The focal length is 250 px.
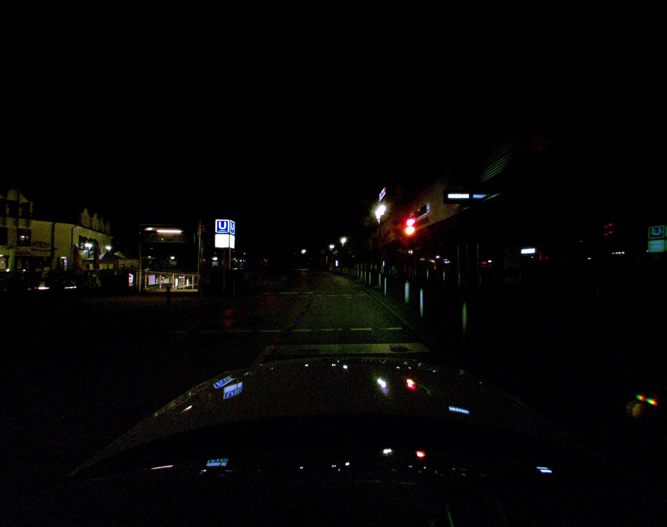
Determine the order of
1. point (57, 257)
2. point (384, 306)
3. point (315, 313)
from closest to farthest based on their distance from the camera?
1. point (315, 313)
2. point (384, 306)
3. point (57, 257)

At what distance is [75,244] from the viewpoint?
34.4 m

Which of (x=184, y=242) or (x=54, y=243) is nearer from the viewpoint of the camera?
(x=184, y=242)

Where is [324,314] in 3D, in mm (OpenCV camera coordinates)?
(-431, 1566, 7623)

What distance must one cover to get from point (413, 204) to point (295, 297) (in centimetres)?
868

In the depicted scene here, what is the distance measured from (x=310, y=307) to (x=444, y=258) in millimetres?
8609

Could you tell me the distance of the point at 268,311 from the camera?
805 centimetres

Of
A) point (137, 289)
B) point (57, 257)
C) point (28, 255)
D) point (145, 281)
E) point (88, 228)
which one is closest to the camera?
point (137, 289)

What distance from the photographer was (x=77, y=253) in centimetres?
2979

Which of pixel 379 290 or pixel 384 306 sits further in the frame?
pixel 379 290

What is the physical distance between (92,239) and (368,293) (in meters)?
50.1

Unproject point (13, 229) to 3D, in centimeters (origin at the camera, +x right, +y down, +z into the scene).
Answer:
(-3753, -369, 2882)

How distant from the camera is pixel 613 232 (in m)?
5.97

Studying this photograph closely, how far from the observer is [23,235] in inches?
1381

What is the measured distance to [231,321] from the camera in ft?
22.1

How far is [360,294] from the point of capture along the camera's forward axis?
1205cm

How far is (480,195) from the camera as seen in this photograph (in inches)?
297

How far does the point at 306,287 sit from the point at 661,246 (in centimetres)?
1390

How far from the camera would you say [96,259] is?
33533 millimetres

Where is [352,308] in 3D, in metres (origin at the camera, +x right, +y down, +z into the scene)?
(0.48, 1.54, 8.31)

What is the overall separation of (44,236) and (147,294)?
33.4m

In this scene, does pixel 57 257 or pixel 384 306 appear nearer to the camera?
pixel 384 306

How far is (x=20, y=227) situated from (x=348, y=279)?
3896 cm
